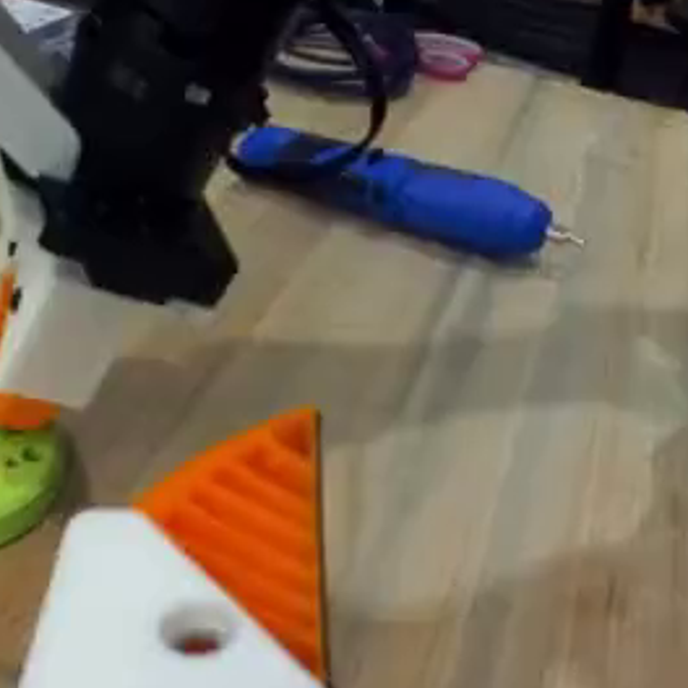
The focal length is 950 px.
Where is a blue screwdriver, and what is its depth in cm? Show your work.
Position in the image: (444, 204)
Edges: (401, 227), (418, 161)
Size in the image = √((418 − 401)² + (227 − 161)²) = 68 px
True size ≈ 4.2 cm
Distance = focal length × true size / size in the image = 950 × 4.2 / 68 = 58.7 cm
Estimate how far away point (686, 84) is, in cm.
172.1
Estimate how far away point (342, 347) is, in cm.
49.8
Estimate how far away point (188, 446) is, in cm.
42.0
